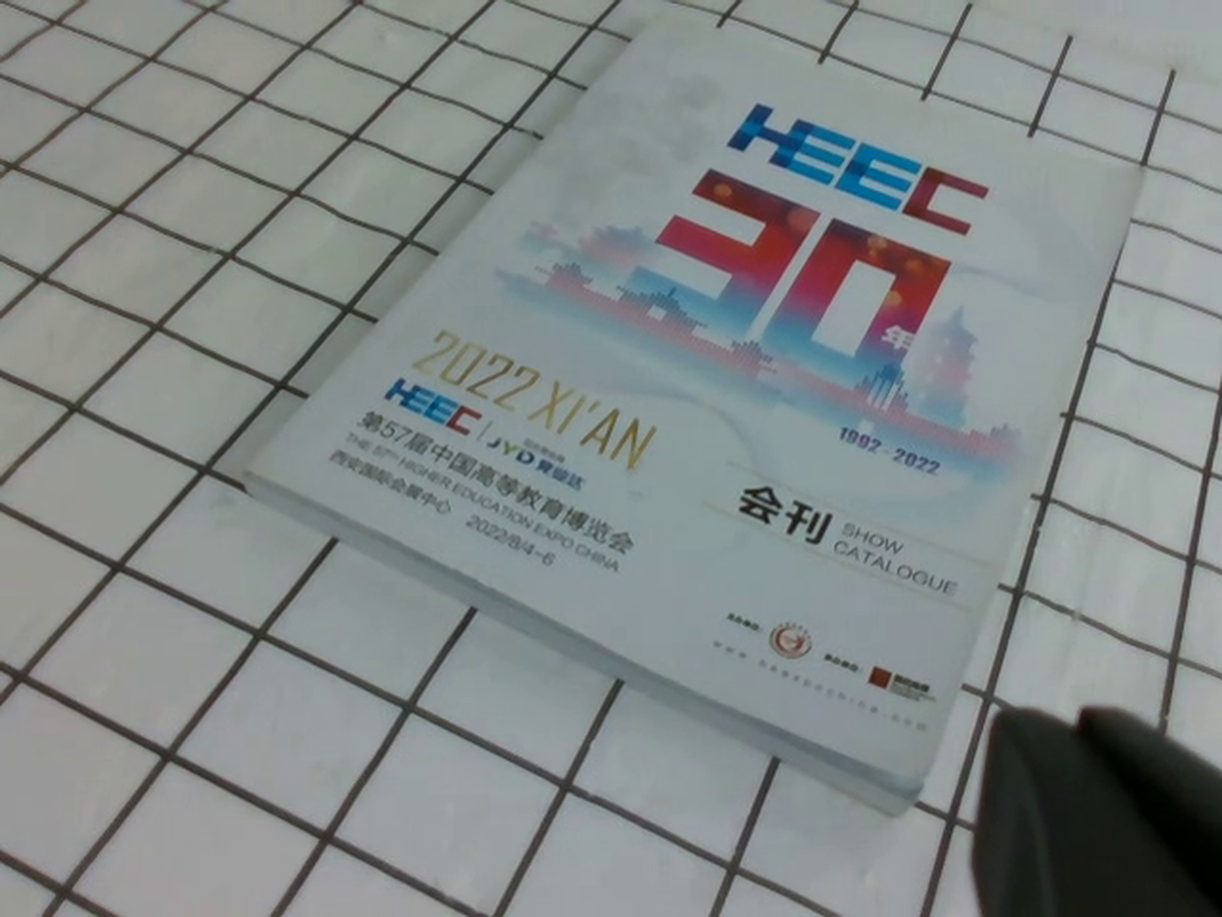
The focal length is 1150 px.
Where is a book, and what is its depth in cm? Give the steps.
Location: (705, 381)
Opposite edges: (472, 221), (1027, 498)
Apparent size = √((1027 - 472)² + (498 - 221)²) = 620 px
Real size ≈ 21.8 cm
Depth = focal length · real size / apparent size = 1150 · 21.8 / 620 = 40.4 cm
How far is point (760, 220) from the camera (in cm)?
44.3
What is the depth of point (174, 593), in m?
0.344
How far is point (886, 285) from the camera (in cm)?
42.8
